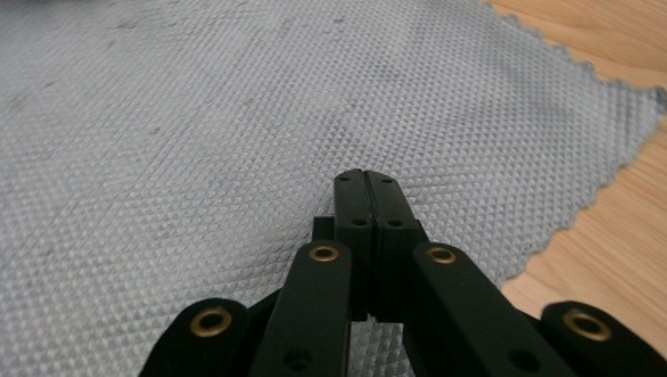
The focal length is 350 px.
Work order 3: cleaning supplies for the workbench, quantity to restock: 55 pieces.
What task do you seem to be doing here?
Handling or gripping a cloth

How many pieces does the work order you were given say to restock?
55 pieces

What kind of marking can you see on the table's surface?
Wood grain

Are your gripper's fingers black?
Yes, your gripper's fingers are black.

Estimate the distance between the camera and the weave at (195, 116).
14.5 centimetres

